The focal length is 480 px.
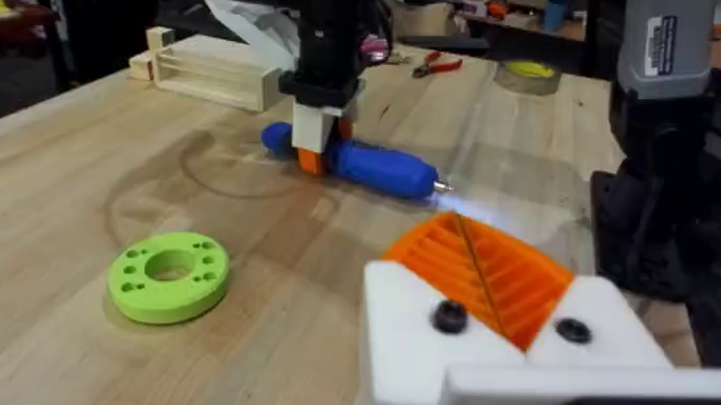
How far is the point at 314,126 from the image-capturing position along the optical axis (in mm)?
482

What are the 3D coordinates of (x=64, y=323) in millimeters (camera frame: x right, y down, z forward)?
(-213, 87, 340)

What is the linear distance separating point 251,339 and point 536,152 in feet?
1.466

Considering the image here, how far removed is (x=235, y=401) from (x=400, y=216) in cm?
24.5

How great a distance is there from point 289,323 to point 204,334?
61mm

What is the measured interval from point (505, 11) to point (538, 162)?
1.904m

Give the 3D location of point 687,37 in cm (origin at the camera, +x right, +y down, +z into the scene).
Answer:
(24.0, -12.2, 36.2)

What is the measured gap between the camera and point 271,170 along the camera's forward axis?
536 millimetres

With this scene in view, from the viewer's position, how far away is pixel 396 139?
625 millimetres

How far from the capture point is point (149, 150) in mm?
550

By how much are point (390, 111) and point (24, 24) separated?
1.179 metres

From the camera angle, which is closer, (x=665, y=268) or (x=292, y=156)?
(x=665, y=268)

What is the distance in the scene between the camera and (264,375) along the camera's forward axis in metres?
0.321

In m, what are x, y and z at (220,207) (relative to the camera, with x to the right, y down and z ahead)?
(-0.138, 0.004, 0.472)

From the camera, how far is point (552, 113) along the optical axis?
0.744 m

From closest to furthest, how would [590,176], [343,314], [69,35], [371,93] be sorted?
[343,314] < [590,176] < [371,93] < [69,35]

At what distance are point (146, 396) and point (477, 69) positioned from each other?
2.541ft

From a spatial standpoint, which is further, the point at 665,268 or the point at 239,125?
the point at 239,125

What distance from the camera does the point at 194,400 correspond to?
0.301m

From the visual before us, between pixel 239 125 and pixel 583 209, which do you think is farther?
pixel 239 125

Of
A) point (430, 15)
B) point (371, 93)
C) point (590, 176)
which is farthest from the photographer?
point (430, 15)

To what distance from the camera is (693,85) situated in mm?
374

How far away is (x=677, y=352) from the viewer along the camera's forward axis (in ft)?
1.217
